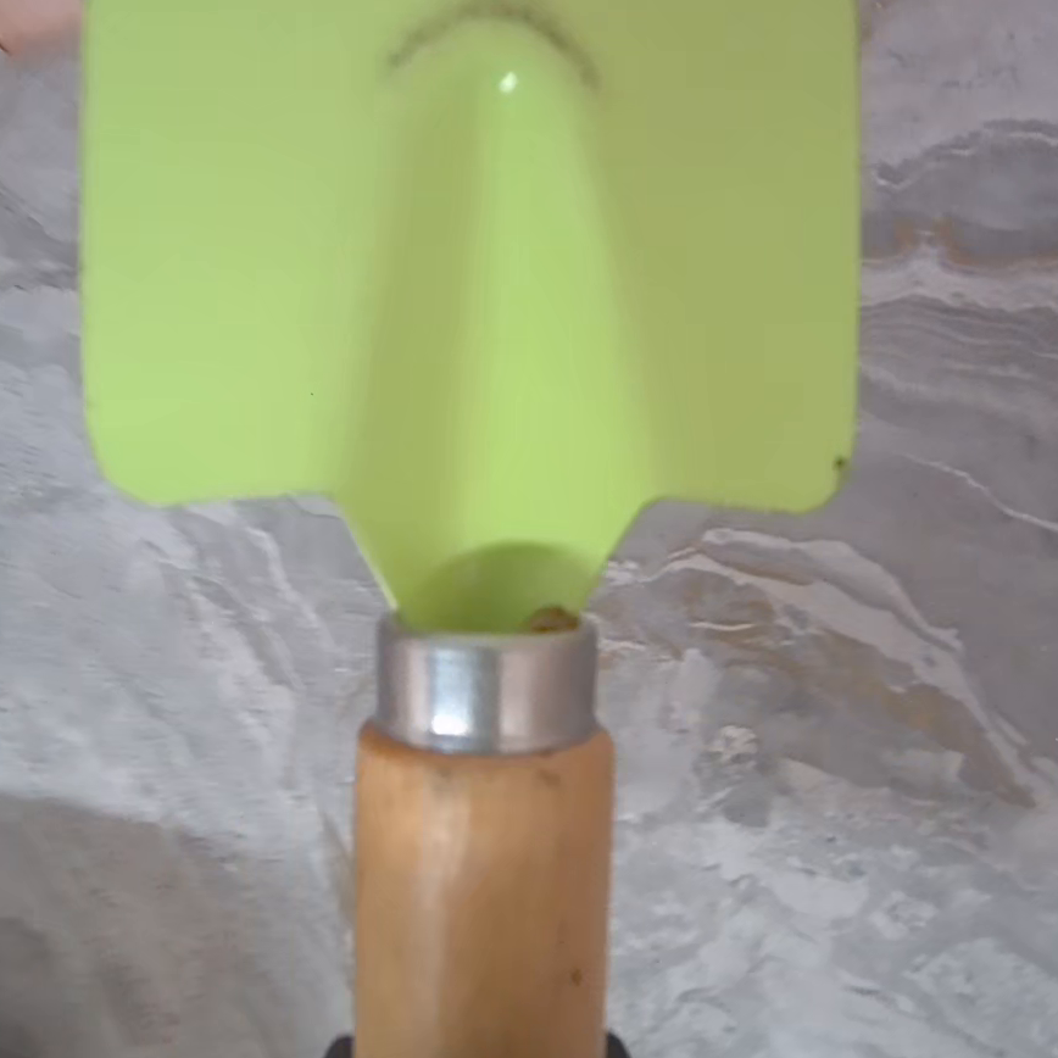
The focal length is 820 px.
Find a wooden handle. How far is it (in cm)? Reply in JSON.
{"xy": [485, 831], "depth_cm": 6.3}
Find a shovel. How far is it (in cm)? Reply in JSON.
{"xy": [469, 135], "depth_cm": 6.5}
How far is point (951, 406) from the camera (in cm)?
17.8
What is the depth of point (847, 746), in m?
0.17
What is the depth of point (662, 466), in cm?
7.2
